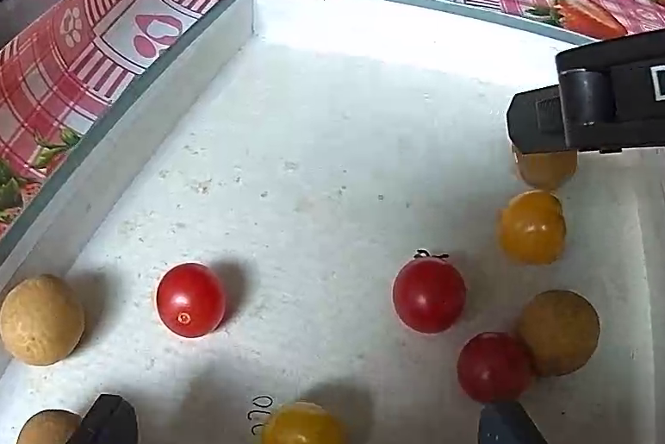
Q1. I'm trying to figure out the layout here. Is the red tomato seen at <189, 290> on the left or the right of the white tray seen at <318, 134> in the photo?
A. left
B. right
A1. A. left

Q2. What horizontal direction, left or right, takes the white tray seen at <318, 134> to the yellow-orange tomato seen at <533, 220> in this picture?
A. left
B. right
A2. B. right

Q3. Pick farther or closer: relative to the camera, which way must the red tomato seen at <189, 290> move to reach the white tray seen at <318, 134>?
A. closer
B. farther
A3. B. farther

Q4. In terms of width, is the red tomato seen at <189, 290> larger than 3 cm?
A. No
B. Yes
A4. A. No

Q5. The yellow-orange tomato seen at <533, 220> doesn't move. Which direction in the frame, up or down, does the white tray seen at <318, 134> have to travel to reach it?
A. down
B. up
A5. A. down

